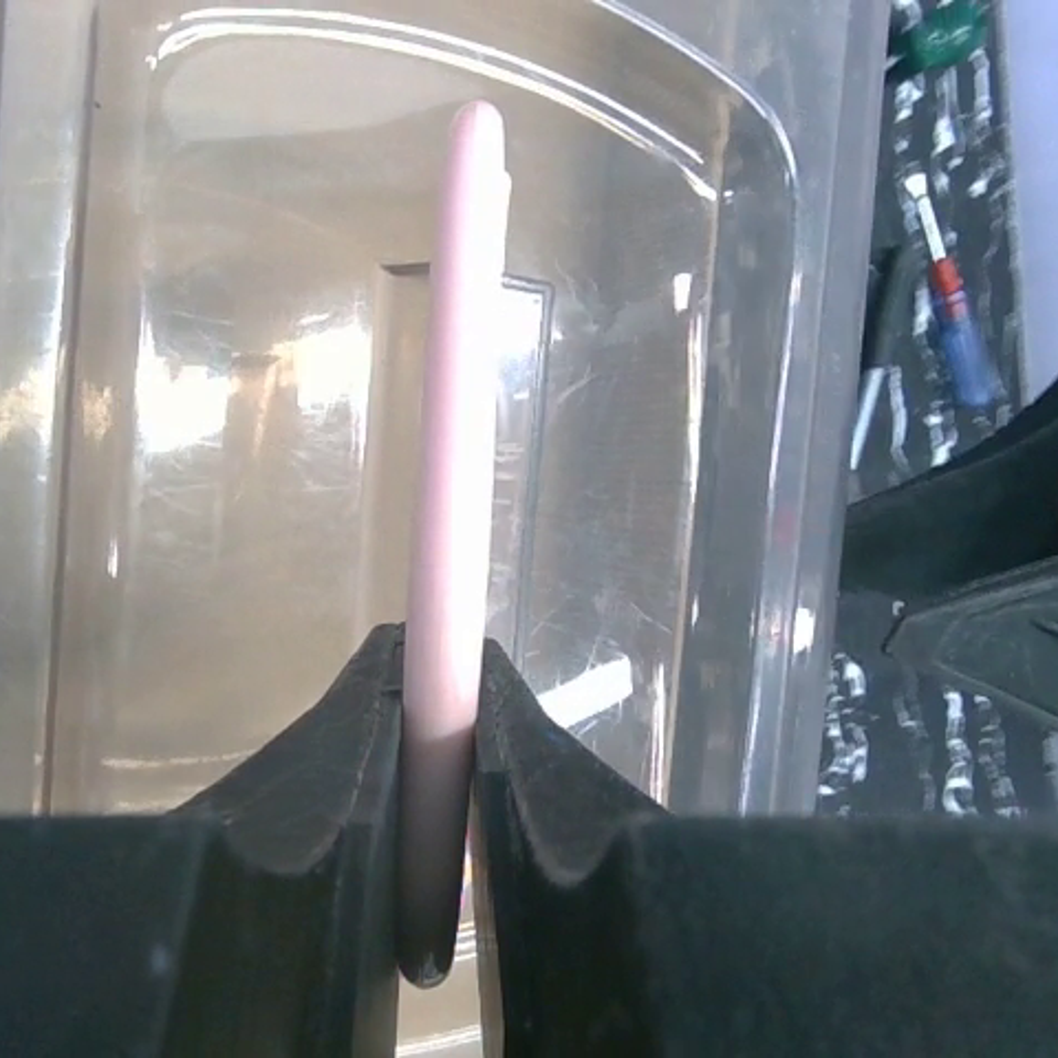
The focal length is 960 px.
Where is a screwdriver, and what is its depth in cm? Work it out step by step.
Pixel: (959, 336)
Endpoints: (906, 178), (983, 408)
Apparent size = √((983 − 906)² + (408 − 178)²) = 243 px
Actual size ≈ 15.8 cm
Depth = focal length × actual size ÷ apparent size = 960 × 15.8 ÷ 243 = 62.4 cm
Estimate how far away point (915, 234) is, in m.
0.580
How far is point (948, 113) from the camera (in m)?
0.590
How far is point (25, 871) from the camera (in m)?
0.032
